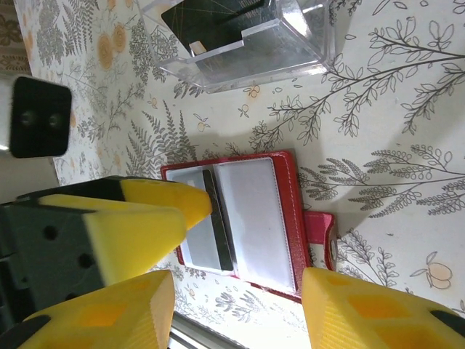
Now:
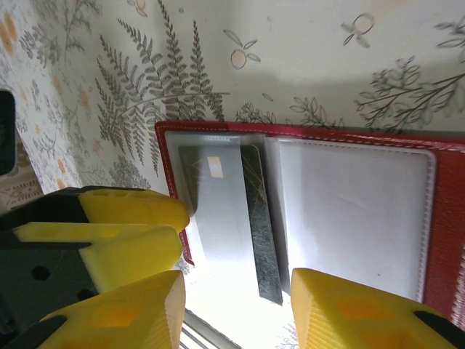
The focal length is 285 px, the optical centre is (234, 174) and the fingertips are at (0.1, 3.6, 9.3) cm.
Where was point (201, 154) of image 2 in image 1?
[184, 180]
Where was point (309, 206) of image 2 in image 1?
[236, 199]
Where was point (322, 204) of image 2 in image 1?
[241, 196]
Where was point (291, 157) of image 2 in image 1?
[225, 172]
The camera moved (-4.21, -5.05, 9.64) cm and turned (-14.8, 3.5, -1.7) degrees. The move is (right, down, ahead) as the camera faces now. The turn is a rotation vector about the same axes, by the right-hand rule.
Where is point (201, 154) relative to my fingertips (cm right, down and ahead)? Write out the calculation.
Match in image 1: (184, 180)
Lens distortion: small
With the camera's turn undone = (184, 180) rotated by (14.8, -3.5, 1.7) degrees = (165, 103)
Parallax in y = 103 - 154 = -51 px
Pixels from centre = 103 - 174 = -71 px
Depth = (focal length * move down - pixels from centre * move ahead) / parallax = (285 * (-5.05) - (-71) * 9.64) / (-51) = (-1439.25 - (-684.44)) / (-51) = -754.81 / (-51) = 14.8 cm
Right of the camera = (x - centre x) * depth / focal length = (201 - 234) * 14.8 / 285 = -1.7 cm
Down from the camera = (y - centre y) * depth / focal length = (154 - 174) * 14.8 / 285 = -1.0 cm
Offset = (right, down, depth) - fingertips = (-1.7, -1.0, 14.8) - (0.1, 3.6, 9.3) = (-1.8, -4.6, 5.5) cm
Between the fingers? no
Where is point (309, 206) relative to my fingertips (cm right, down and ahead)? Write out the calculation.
Match in image 1: (236, 199)
Lens distortion: small
With the camera's turn undone = (236, 199) rotated by (14.8, -3.5, 1.7) degrees = (219, 125)
Parallax in x = 219 - 309 = -90 px
Pixels from centre = 219 - 234 = -15 px
Depth = (focal length * move right - pixels from centre * move ahead) / parallax = (285 * (-4.21) - (-15) * 9.64) / (-90) = (-1199.85 - (-144.6)) / (-90) = -1055.25 / (-90) = 11.7 cm
Right of the camera = (x - centre x) * depth / focal length = (309 - 234) * 11.7 / 285 = 3.1 cm
Down from the camera = (y - centre y) * depth / focal length = (206 - 174) * 11.7 / 285 = 1.3 cm
Offset = (right, down, depth) - fingertips = (3.1, 1.3, 11.7) - (0.1, 3.6, 9.3) = (3.0, -2.3, 2.4) cm
Between the fingers? no
